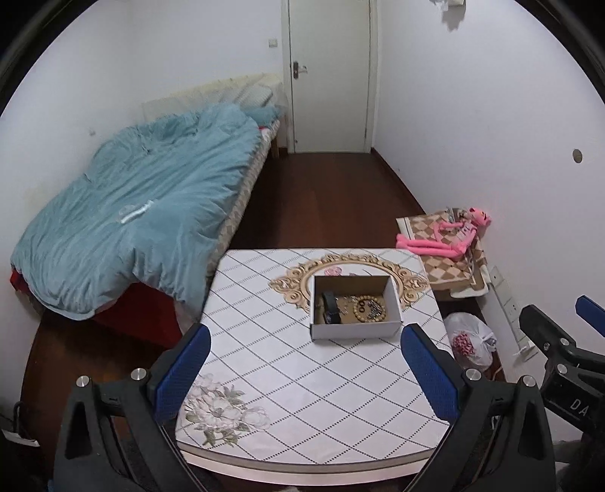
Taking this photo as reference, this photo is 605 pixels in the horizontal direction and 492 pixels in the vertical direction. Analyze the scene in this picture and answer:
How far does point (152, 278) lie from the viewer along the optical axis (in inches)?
18.10

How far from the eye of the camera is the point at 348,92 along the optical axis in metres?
1.897

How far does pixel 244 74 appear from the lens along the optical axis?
1.688 m

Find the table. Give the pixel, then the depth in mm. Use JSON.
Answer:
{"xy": [303, 397], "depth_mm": 374}

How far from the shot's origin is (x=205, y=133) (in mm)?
1295

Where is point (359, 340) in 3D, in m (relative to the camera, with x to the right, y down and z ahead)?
(0.116, 0.175, 0.457)

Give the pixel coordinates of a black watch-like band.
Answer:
(330, 307)

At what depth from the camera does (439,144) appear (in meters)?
1.099

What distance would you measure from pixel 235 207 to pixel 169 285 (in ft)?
1.457

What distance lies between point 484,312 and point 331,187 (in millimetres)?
1434

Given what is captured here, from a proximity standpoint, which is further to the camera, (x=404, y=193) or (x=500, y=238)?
(x=404, y=193)

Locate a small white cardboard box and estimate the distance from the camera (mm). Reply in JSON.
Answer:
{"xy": [356, 307], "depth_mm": 508}

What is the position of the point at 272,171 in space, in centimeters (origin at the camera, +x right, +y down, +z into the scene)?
(-29.8, -79.7, 205.5)

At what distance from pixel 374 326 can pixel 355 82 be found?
237.0 cm

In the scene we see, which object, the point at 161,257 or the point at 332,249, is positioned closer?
the point at 161,257

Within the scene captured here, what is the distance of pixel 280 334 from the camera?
1.549ft

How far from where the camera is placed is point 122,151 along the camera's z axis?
4.037 ft

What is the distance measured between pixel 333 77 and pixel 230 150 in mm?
1651

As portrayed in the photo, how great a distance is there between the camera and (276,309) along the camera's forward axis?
0.518m

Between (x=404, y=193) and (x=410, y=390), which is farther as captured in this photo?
(x=404, y=193)
